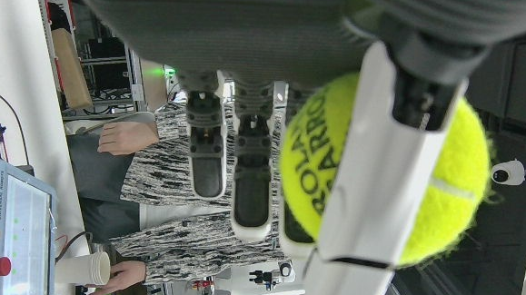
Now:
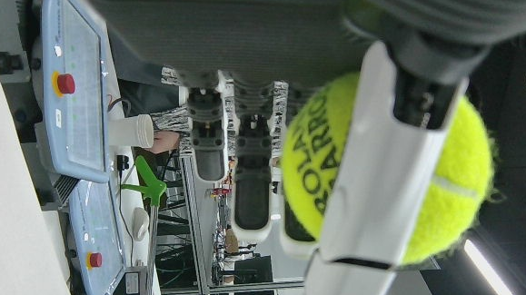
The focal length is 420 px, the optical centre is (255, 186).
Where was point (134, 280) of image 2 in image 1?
out of view
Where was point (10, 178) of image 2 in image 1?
out of view
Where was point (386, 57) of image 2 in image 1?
on the gripper
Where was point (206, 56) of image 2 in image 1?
on the gripper
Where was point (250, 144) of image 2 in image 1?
moved
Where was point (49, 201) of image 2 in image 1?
out of view
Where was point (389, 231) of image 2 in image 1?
moved
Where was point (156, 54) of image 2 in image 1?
on the gripper
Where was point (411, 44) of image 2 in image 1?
on the gripper
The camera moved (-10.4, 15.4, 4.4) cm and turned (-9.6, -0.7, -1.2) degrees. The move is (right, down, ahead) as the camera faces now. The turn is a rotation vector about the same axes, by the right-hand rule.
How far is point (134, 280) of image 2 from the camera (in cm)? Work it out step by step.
Same point in image 1: out of view, so can't triangulate
Estimated depth ~ 105.6 cm
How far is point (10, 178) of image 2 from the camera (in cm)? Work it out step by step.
Same point in image 1: out of view, so can't triangulate
Estimated depth ~ 50.1 cm
